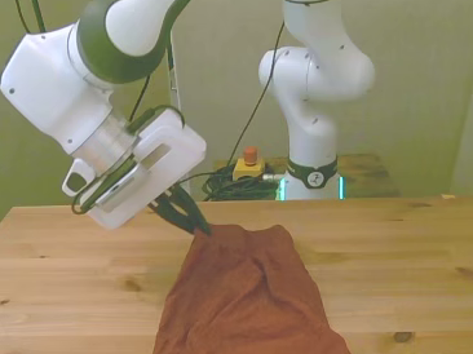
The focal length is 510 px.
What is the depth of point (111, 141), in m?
0.654
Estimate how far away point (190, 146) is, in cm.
67.1
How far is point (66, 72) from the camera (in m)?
0.628
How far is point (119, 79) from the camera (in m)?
0.590
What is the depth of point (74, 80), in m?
0.632
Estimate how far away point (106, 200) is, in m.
0.730
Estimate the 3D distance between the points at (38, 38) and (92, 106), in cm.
10.0
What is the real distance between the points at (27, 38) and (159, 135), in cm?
19.0
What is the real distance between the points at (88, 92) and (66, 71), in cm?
3.5
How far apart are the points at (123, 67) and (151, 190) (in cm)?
18.7
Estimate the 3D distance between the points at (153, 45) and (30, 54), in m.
0.149
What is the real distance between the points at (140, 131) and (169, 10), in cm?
15.4
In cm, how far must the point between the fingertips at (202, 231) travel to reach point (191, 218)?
3.6
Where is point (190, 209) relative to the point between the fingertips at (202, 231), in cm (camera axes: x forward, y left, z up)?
-3.1, 1.5, 3.2
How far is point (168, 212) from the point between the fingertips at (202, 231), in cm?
6.4
